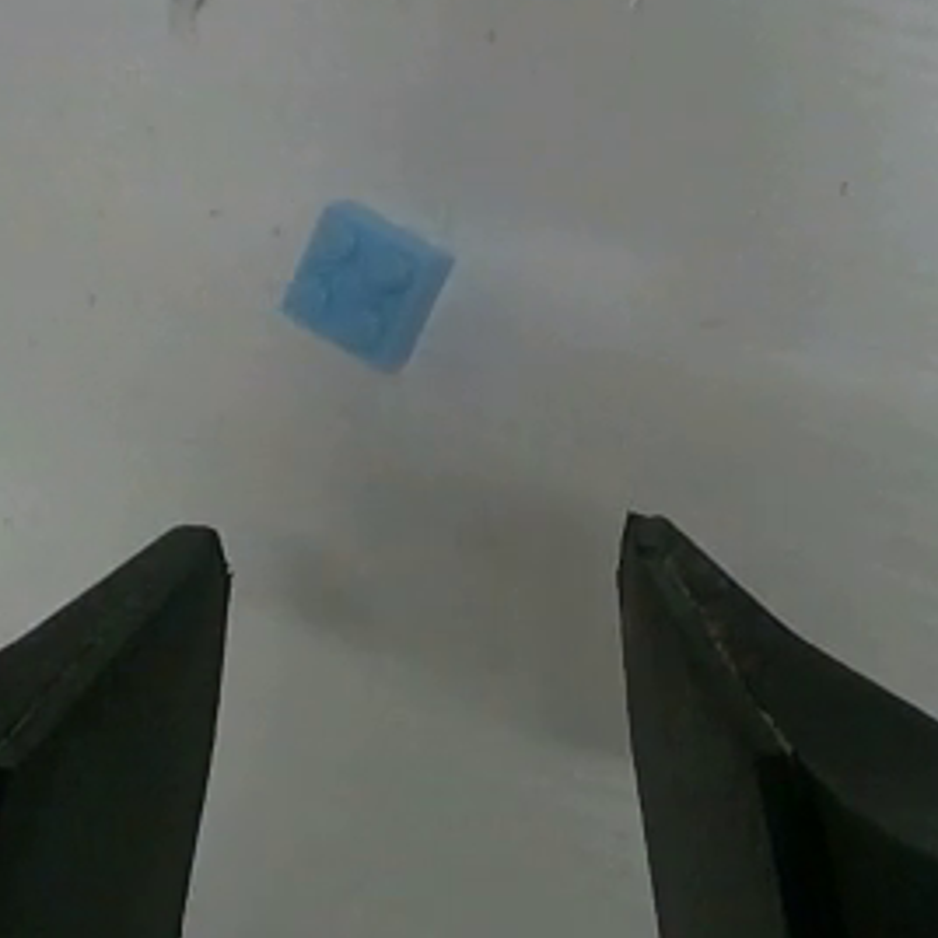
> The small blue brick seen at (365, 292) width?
0.7 in
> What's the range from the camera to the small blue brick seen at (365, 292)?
7.2 in
